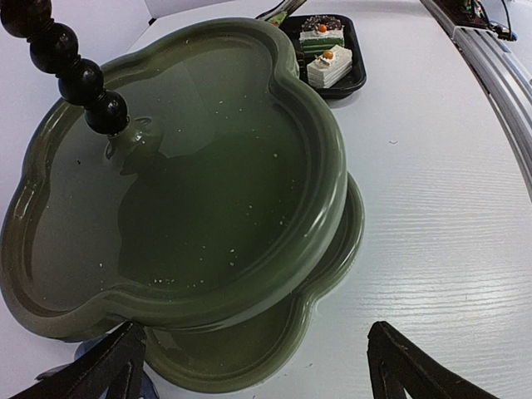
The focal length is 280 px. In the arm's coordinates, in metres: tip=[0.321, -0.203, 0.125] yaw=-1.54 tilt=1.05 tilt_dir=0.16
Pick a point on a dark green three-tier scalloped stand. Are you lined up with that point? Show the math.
Dark green three-tier scalloped stand: at (328, 166)
Where the gripper would land if it went straight down: (293, 351)
Gap right in the image: about 0.033 m
Gap up in the image: about 0.061 m
Image right, in the arm's axes = (cos(yaw), sin(yaw)) = (cos(-1.54), sin(-1.54)) = (0.031, -1.000)
Image up, in the arm's axes = (-sin(yaw), cos(yaw)) = (1.000, 0.031)
Move = gap right * image right + gap up * image up = 0.033 * (0.031, -1.000) + 0.061 * (1.000, 0.031) = (0.062, -0.031) m
Target = tip + move = (0.321, -0.203) + (0.062, -0.031) = (0.383, -0.234) m
Distance to move = sqrt(0.062^2 + (-0.031)^2) = 0.069 m
Lined up (within 0.02 m)? 0.069 >= 0.02, so no
